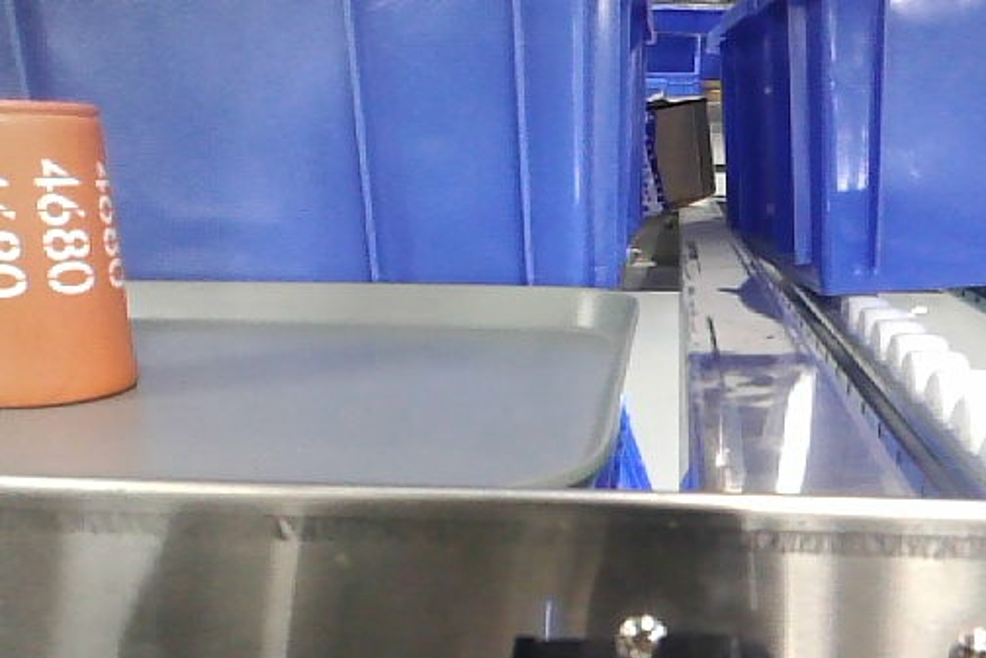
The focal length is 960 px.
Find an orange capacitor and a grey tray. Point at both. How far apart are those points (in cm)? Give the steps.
Orange capacitor: at (59, 253), depth ≈ 26.8 cm
Grey tray: at (392, 392), depth ≈ 31.6 cm
Gap in the image plane ≈ 8.8 cm
Depth gap = 31.6 - 26.8 = 4.8 cm
Total distance = sqrt(gap in the image plane^2 + depth gap^2) = sqrt(8.8^2 + 4.8^2) = 10.0 cm
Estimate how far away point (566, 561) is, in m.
0.14
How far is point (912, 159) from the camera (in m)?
0.52
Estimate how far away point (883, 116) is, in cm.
51.1
